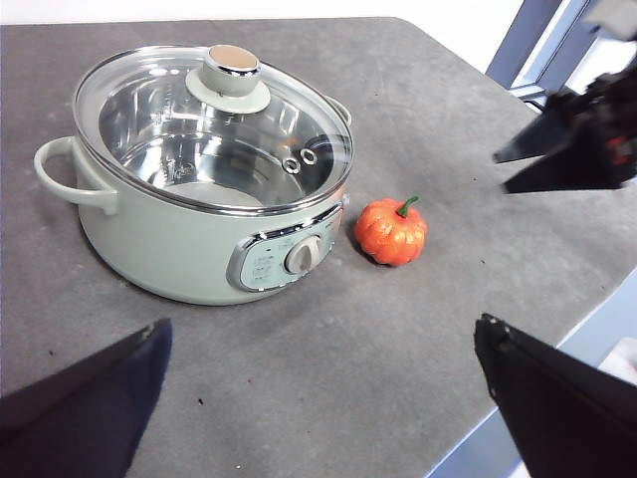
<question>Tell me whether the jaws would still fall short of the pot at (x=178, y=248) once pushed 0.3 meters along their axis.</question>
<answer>no</answer>
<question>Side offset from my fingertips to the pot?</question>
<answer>left: 0.115 meters</answer>
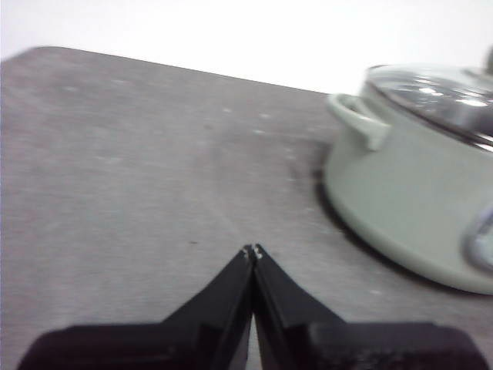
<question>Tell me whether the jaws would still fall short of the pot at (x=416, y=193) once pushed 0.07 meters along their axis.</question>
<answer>yes</answer>
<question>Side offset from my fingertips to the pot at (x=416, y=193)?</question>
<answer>right: 0.132 meters</answer>
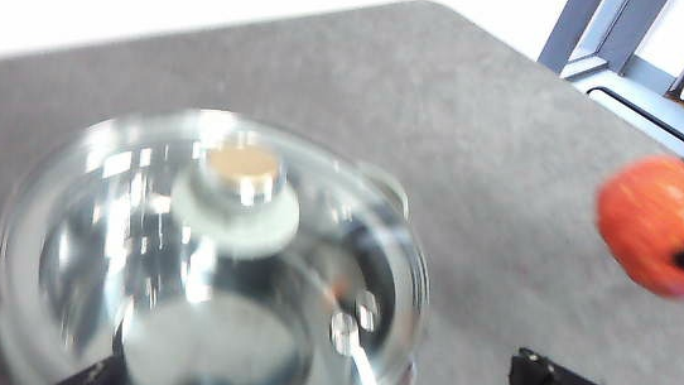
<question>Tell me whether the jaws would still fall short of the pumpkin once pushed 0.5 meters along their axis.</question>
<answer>no</answer>
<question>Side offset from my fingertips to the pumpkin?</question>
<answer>right: 0.196 meters</answer>
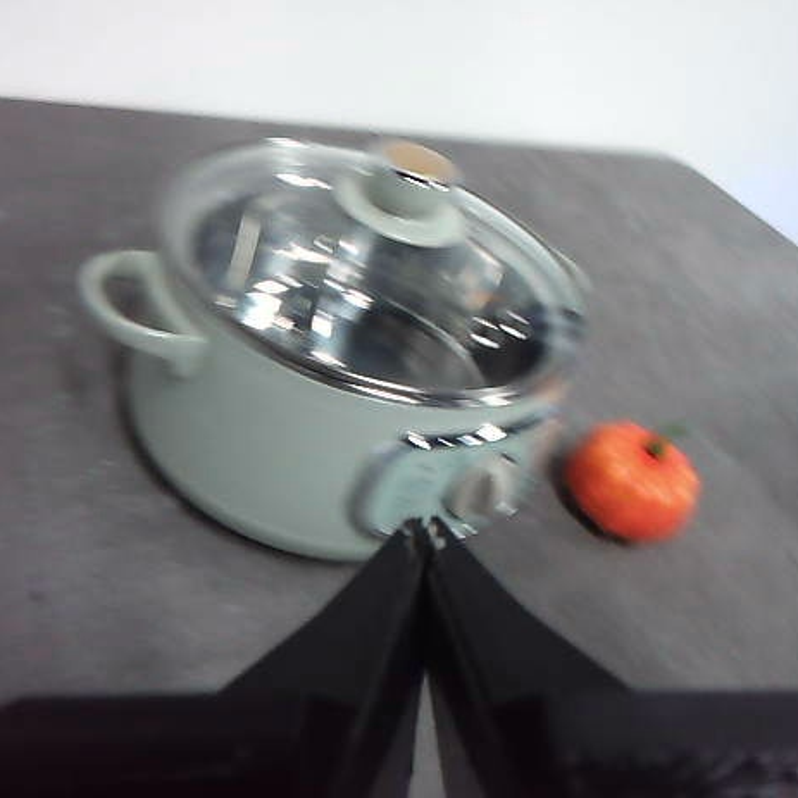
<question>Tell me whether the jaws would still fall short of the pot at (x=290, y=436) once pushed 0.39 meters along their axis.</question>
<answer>no</answer>
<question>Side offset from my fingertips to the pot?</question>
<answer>left: 0.061 meters</answer>
